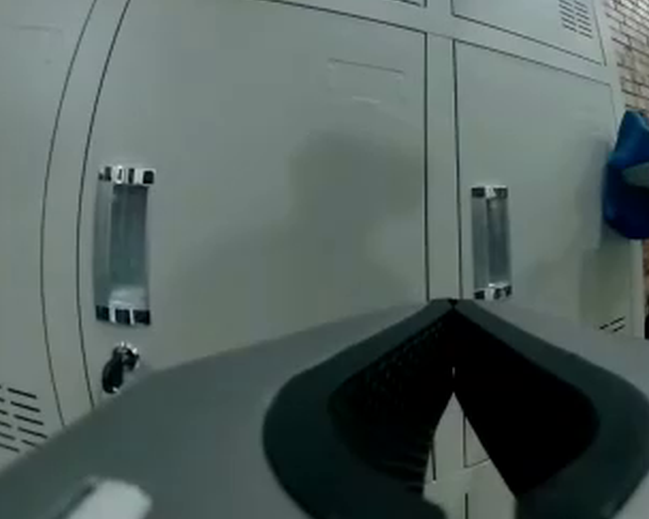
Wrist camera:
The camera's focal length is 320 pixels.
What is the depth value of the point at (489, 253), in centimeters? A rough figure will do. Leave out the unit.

27

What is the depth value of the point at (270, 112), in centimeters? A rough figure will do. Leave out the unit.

23

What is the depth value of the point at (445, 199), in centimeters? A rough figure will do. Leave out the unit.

26

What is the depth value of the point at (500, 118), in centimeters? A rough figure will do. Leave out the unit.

25

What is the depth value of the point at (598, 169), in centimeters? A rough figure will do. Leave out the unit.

28

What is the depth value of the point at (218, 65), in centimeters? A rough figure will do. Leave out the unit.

23

